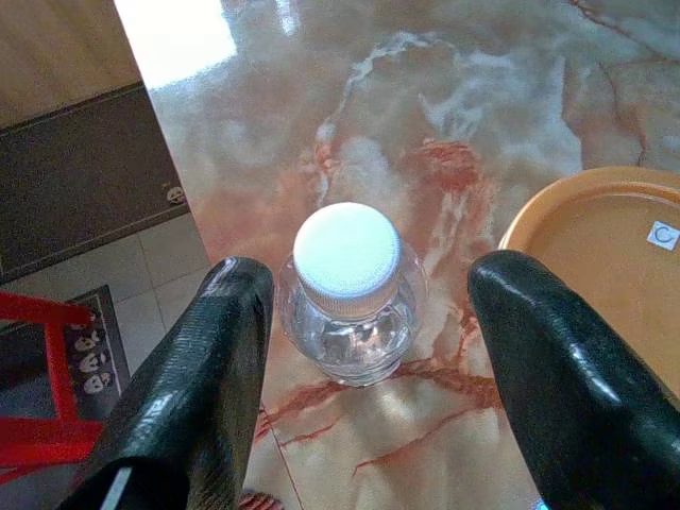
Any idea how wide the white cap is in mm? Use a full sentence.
The width across the white cap works out to 26mm.
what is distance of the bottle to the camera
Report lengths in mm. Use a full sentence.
The z-distance from the camera to the bottle is 99mm.
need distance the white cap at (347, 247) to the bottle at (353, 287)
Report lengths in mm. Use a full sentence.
Measured in 3D, the distance from the white cap at (347, 247) to the bottle at (353, 287) is 12mm.
